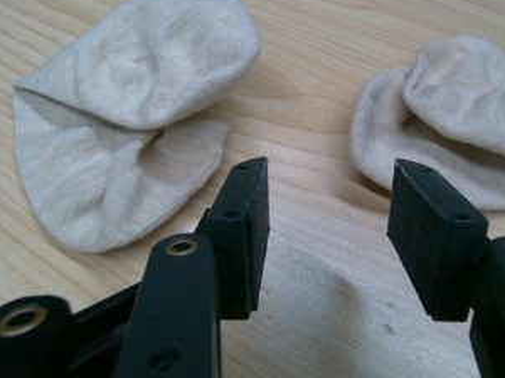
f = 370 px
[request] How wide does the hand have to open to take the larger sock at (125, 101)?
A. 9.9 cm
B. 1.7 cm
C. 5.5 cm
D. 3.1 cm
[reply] A.
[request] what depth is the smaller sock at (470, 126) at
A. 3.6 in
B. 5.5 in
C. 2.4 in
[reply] B.
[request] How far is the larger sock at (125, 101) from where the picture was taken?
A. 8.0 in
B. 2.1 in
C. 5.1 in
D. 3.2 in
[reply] C.
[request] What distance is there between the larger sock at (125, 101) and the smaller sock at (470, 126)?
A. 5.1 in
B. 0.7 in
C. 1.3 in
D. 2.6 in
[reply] A.
